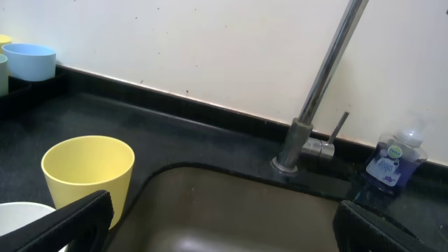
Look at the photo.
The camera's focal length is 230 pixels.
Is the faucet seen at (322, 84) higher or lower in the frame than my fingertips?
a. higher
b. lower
a. higher
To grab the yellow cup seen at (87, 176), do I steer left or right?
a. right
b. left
b. left
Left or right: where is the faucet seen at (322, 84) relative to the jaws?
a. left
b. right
b. right
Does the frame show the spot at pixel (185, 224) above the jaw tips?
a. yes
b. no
b. no
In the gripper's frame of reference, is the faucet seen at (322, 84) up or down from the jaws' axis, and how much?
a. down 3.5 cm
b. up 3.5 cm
a. down 3.5 cm
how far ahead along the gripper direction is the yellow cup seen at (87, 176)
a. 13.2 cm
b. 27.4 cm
a. 13.2 cm
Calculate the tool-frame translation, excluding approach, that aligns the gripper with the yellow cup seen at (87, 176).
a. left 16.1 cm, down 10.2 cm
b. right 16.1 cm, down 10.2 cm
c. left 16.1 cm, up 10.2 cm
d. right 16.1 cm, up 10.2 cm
a. left 16.1 cm, down 10.2 cm
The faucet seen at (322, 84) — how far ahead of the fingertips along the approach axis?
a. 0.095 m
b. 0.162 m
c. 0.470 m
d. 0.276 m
d. 0.276 m
